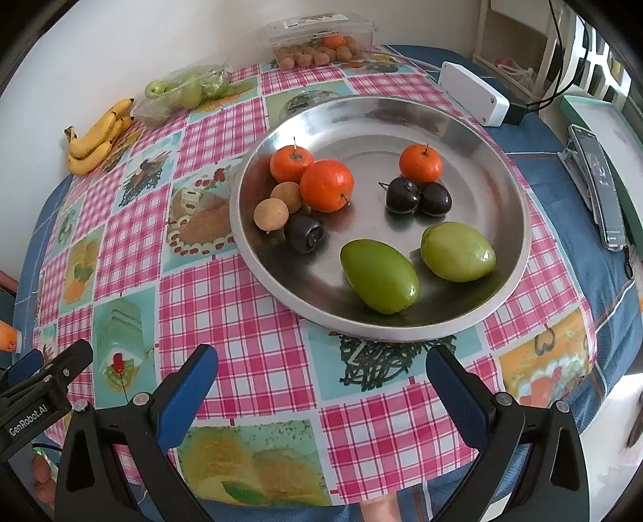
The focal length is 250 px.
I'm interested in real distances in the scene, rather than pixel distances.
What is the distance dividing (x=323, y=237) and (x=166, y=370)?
0.165 meters

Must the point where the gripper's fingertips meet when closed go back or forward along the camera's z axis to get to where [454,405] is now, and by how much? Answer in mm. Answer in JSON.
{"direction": "back", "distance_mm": 55}

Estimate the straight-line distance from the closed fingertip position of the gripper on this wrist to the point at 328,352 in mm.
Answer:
27

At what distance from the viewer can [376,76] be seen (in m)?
0.266

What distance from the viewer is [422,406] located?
5.07 inches

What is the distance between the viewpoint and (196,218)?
210 millimetres

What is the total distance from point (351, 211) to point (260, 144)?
0.326 ft

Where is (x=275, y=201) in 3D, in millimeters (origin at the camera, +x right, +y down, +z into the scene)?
(-31, -51, 163)

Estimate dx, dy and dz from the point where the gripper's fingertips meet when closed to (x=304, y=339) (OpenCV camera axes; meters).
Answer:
(-0.012, 0.005, 0.028)

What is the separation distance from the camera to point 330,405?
0.138 meters

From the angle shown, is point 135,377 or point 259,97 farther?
point 259,97

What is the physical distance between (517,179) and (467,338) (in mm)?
138

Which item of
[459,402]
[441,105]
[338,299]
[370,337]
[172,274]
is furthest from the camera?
[441,105]

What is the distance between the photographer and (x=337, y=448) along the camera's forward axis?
126 millimetres

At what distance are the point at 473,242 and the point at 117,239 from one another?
0.354 metres

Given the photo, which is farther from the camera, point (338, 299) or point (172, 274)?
point (172, 274)

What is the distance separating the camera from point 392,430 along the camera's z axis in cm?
12.6

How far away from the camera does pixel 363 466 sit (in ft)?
0.387

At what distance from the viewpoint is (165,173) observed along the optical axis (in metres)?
0.247

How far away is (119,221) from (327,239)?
27.1 centimetres

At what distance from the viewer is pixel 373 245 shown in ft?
0.468

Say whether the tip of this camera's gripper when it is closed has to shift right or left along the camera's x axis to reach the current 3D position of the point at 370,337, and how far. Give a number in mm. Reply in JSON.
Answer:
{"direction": "right", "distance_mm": 25}

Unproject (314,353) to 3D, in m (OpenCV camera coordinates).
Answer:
(-0.004, 0.050, 0.153)

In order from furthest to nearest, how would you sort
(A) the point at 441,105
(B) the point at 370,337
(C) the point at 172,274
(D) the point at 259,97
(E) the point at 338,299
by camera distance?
1. (D) the point at 259,97
2. (A) the point at 441,105
3. (C) the point at 172,274
4. (E) the point at 338,299
5. (B) the point at 370,337

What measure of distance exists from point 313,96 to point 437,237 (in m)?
0.255

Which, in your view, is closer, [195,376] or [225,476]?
[195,376]

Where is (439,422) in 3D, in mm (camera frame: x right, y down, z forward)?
(75, 92, 122)
